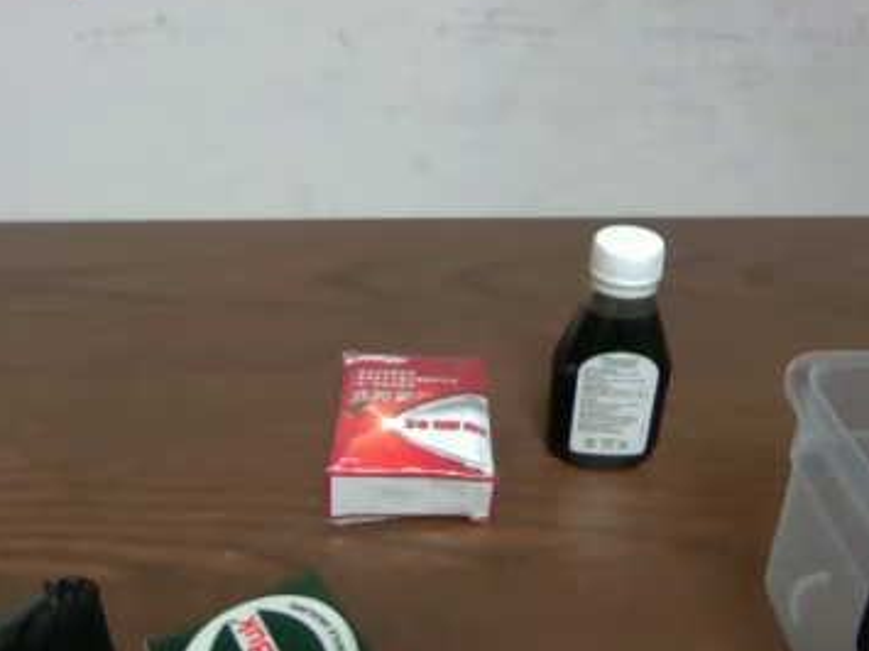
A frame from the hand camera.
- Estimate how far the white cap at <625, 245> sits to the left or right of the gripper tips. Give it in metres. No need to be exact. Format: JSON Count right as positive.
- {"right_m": 0.07}
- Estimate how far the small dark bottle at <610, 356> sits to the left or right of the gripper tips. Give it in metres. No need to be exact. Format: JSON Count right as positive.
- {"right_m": 0.06}
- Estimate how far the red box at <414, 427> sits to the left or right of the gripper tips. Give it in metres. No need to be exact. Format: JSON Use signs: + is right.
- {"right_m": -0.02}
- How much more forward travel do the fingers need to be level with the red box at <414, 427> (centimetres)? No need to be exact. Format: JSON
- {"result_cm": 22}
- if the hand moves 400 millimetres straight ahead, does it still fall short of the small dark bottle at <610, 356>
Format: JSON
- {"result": false}
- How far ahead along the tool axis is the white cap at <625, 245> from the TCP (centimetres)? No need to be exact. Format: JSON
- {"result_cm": 24}
